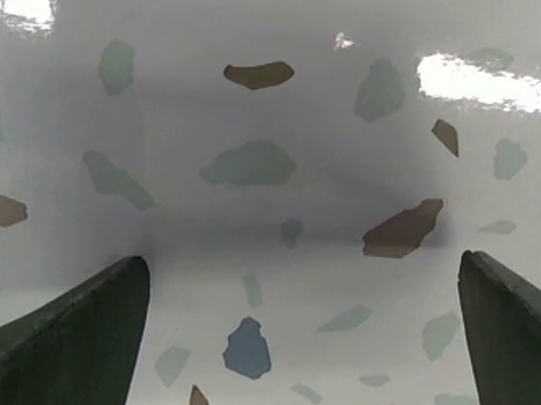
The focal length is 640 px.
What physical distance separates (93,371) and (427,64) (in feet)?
0.290

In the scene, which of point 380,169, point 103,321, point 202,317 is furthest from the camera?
point 202,317

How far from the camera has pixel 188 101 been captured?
0.440 feet

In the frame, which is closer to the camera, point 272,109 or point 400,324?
point 272,109

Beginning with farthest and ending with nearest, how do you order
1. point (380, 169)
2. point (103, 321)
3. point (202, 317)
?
point (202, 317)
point (380, 169)
point (103, 321)

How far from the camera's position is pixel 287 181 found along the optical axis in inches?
5.72

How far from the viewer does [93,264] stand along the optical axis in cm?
15.5

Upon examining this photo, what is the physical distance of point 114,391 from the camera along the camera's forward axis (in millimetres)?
131

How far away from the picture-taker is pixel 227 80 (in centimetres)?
13.2

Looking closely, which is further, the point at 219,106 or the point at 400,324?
the point at 400,324

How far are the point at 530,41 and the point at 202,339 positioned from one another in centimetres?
10.9

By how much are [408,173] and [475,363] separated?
0.146ft

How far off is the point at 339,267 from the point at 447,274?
2.9 cm

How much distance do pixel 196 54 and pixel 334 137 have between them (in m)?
0.035

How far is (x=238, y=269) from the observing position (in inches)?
6.23

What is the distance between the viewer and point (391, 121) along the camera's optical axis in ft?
0.454

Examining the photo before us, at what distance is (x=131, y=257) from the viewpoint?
0.479 feet

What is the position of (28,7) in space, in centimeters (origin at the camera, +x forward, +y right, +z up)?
(12.3, -4.6, 3.7)

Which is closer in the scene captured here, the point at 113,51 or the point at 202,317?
the point at 113,51

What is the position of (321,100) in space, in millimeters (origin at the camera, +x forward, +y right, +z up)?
(135, 11, 22)

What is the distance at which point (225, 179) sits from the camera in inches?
5.70

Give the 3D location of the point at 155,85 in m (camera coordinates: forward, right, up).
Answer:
(0.132, -0.023, 0.024)
